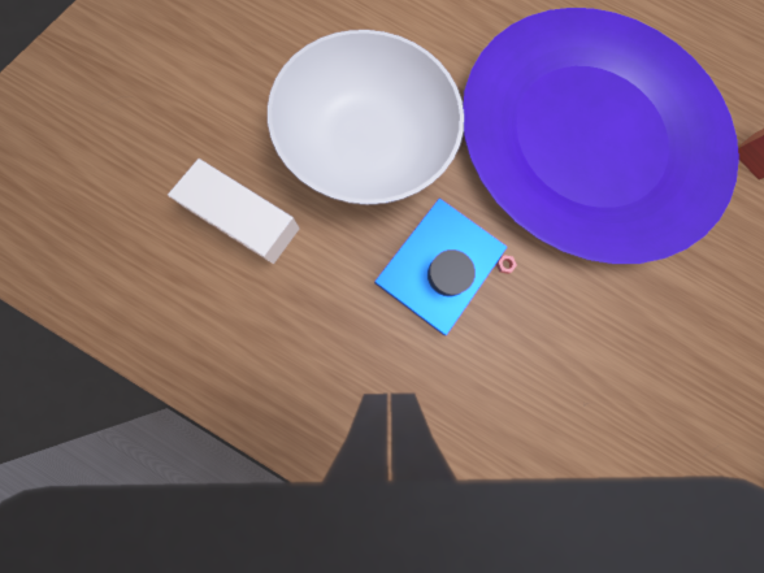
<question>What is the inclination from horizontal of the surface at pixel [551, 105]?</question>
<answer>0 degrees</answer>
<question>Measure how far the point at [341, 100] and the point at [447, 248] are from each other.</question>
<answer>0.155 m</answer>
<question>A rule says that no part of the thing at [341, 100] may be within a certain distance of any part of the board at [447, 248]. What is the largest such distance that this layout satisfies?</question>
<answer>0.021 m</answer>
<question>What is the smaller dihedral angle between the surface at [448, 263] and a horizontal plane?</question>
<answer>0 degrees</answer>
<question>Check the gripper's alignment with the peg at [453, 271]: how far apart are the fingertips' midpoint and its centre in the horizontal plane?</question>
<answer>0.086 m</answer>
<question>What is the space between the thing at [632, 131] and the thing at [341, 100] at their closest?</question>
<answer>0.017 m</answer>
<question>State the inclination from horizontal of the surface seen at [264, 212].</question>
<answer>0 degrees</answer>
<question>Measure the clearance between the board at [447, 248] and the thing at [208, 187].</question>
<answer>0.073 m</answer>
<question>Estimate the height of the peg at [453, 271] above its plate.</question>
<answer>0.015 m</answer>
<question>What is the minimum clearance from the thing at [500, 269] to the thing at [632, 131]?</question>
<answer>0.023 m</answer>
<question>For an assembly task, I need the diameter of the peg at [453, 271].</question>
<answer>0.033 m</answer>
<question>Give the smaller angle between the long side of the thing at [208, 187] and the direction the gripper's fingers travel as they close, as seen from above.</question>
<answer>32 degrees</answer>
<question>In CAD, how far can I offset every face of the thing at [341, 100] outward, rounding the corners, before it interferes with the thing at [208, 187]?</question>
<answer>0.026 m</answer>
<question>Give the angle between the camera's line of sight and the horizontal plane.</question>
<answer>81 degrees</answer>
